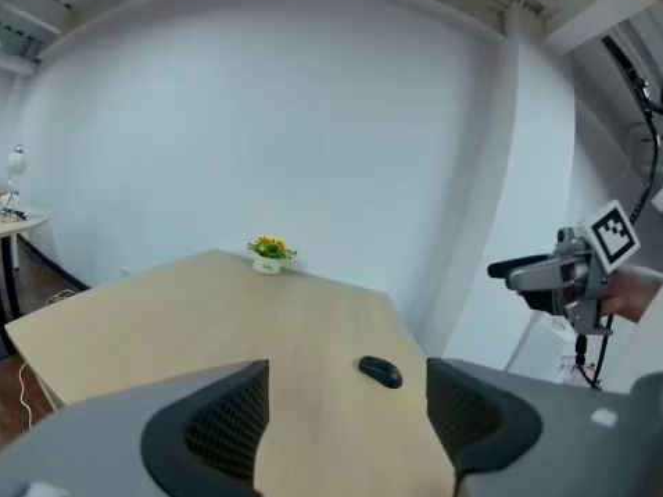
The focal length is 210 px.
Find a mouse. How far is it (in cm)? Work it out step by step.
Pixel: (380, 371)
Edges: (359, 360), (403, 382)
Apparent size = √((403 − 359)² + (382 − 360)²) = 49 px
Real size ≈ 11.6 cm
Depth = focal length × real size ÷ apparent size = 210 × 11.6 ÷ 49 = 49.7 cm
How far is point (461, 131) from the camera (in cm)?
102.2
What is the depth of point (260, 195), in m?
1.04
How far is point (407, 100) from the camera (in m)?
0.97
